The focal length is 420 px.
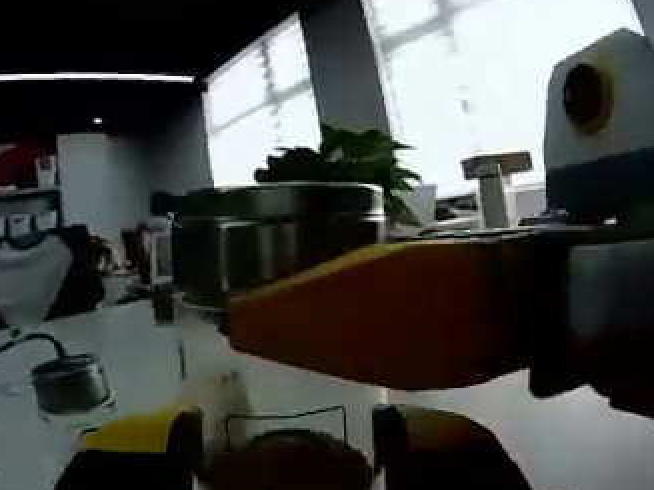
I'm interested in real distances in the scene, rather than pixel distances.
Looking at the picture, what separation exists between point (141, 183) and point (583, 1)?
511.6 cm

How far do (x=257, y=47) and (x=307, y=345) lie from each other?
383.6 cm

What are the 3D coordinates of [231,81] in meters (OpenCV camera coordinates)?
(-0.905, -1.572, 3.748)

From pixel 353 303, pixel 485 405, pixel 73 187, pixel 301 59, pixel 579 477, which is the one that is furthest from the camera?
pixel 73 187

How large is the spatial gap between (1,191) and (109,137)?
63.26 inches

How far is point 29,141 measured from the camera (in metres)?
4.032

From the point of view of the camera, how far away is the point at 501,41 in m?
2.069

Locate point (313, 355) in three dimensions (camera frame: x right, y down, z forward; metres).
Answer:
(-0.002, 0.021, 0.078)

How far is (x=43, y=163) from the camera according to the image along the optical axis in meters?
4.134

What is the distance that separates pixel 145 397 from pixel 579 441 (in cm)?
37.0

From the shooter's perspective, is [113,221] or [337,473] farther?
[113,221]

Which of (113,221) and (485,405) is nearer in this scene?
(485,405)

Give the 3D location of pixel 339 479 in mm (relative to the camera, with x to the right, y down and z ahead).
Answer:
(4, 58, 93)

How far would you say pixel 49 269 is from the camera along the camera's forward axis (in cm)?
98.4

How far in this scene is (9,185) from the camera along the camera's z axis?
381.8 cm

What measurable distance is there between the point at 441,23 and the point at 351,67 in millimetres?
729

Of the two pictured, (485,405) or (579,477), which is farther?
(485,405)

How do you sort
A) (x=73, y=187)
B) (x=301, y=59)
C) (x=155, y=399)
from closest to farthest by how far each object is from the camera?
(x=155, y=399)
(x=301, y=59)
(x=73, y=187)

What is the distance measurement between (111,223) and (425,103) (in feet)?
12.986

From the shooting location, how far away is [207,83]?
13.110ft

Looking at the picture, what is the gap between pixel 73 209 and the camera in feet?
14.216

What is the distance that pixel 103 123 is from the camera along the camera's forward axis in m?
4.672

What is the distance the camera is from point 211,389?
93 mm
